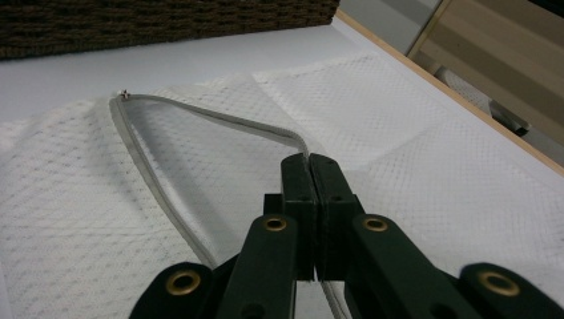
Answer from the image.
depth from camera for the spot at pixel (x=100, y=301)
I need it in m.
Depth: 0.124 m.

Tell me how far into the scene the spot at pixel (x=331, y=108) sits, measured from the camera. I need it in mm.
Roughly 273 mm.

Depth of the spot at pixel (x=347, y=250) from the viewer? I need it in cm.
Somewhere near 7.5 cm.

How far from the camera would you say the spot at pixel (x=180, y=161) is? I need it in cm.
I'd say 18.3 cm.

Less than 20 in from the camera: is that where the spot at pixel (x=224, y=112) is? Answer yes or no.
yes

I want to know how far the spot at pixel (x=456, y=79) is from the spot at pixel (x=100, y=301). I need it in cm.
About 201.2 cm.

